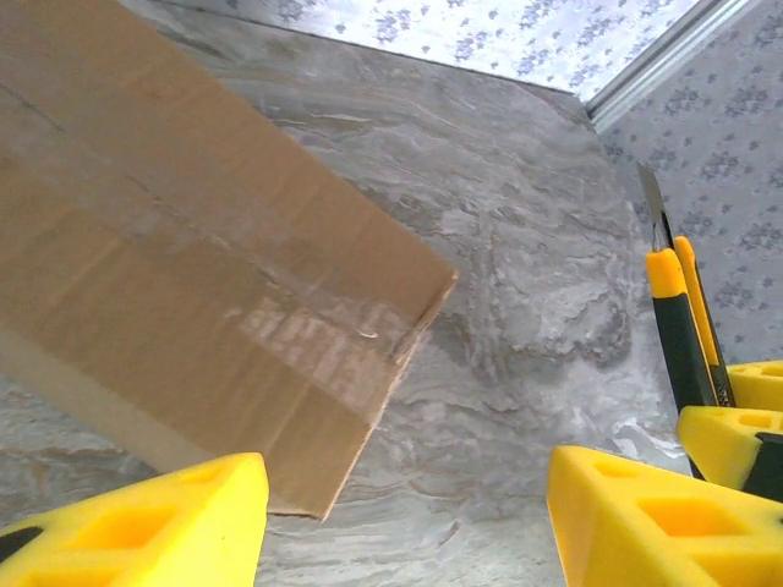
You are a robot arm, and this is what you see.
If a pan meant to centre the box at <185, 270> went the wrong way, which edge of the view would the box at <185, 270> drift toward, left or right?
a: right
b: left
b
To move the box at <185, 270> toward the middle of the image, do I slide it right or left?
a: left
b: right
b
